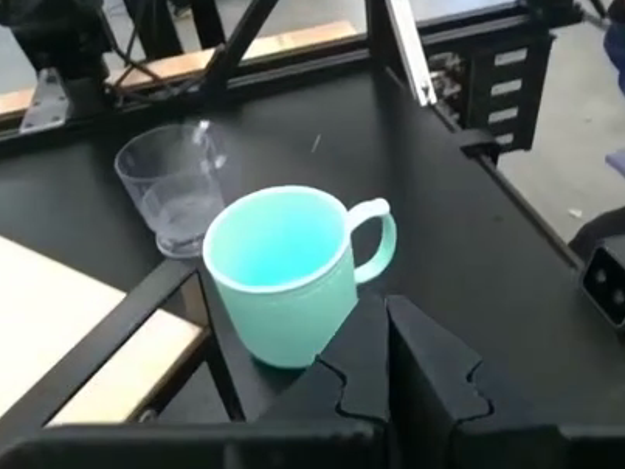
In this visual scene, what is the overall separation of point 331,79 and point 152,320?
0.53m

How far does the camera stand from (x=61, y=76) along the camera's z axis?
58.0 cm

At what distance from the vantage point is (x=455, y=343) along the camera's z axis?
79 millimetres

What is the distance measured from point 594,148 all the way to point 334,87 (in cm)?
169.7

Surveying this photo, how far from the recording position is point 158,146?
43.2 centimetres

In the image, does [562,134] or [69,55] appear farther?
[562,134]

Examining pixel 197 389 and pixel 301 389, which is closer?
pixel 301 389

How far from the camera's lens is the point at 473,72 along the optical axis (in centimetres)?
72.4

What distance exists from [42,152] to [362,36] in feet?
1.49

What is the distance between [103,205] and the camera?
516mm

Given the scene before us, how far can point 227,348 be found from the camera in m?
0.37

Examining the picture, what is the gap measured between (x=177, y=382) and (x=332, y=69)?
0.56m

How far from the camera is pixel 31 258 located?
0.24m

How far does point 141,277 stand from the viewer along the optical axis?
433 mm

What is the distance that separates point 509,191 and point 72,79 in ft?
1.62

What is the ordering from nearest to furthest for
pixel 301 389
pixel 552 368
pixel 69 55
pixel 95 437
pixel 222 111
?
pixel 95 437 < pixel 301 389 < pixel 552 368 < pixel 69 55 < pixel 222 111

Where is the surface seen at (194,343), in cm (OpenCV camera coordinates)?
(-4.2, 3.9, 18.2)

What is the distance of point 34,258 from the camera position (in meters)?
0.24

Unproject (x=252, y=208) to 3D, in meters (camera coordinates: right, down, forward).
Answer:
(-0.039, -0.017, 0.332)

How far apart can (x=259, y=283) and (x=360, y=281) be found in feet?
0.24

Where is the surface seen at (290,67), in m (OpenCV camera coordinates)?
(-0.028, -0.223, 0.673)

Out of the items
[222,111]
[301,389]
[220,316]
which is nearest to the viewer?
[301,389]

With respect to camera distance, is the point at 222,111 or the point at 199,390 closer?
the point at 199,390
